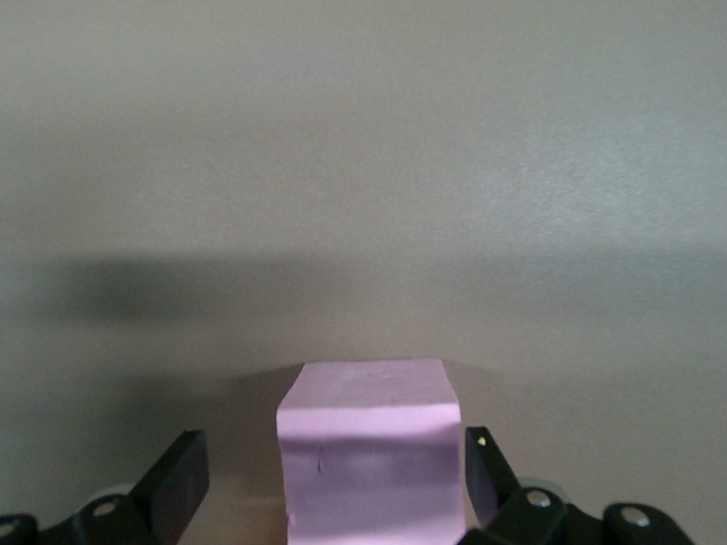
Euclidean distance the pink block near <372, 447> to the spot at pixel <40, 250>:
18.3 cm
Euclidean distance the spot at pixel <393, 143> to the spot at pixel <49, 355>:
19.4 cm
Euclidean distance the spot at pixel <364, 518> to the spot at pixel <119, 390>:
13.8 cm
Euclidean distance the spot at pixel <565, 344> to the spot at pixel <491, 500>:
10.7 cm
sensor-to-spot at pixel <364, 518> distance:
14.7 cm
